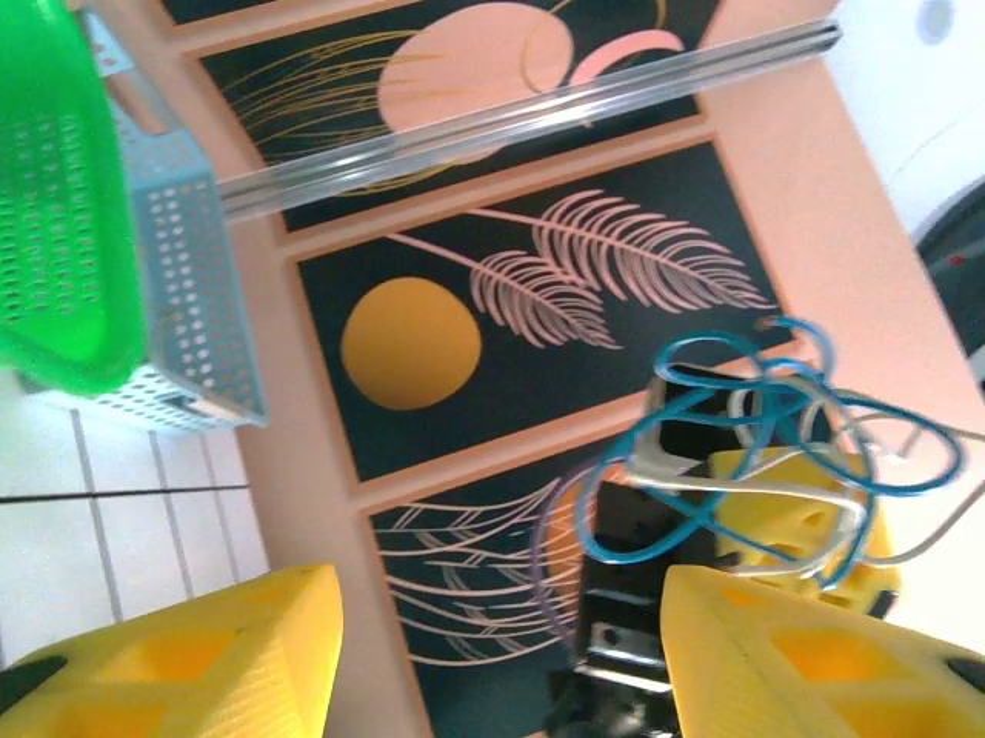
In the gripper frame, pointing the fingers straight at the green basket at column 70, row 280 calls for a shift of 9.0 inches to the left and 1.1 inches down.
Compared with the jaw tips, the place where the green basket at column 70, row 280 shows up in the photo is higher.
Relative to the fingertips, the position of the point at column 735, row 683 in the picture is lower.
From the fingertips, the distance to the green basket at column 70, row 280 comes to 13.1 inches.
